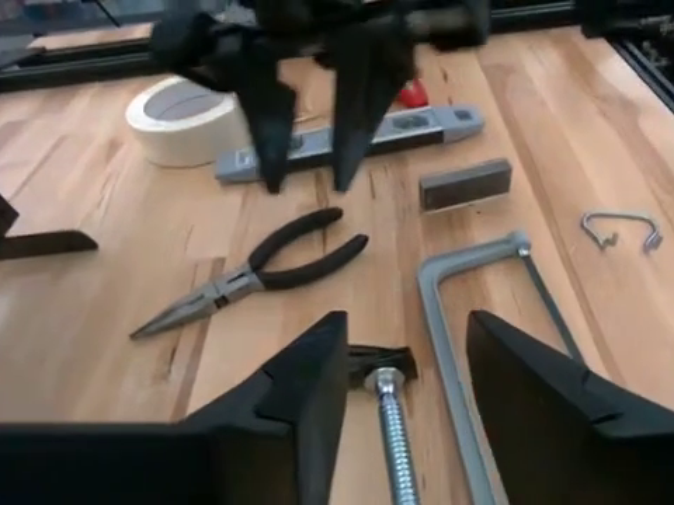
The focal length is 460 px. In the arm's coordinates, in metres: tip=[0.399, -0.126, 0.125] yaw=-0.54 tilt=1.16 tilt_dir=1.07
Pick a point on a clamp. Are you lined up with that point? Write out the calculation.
Clamp: at (393, 420)
Where the gripper would land, going straight down: below the image
Offset right in the image ≈ -0.010 m
Offset up in the image ≈ 0.034 m
Image right, in the arm's axes = (cos(yaw), sin(yaw)) = (cos(-0.54), sin(-0.54)) = (0.858, -0.514)
Image up, in the arm's axes = (-sin(yaw), cos(yaw)) = (0.514, 0.858)
Move = offset right × image right + offset up × image up = -0.010 × (0.858, -0.514) + 0.034 × (0.514, 0.858) = (0.009, 0.034) m
Target = tip + move = (0.399, -0.126) + (0.009, 0.034) = (0.408, -0.092) m
Distance to move = √(0.009² + 0.034²) = 0.035 m
Lined up (within 0.02 m)? 0.035 ≥ 0.02, so no
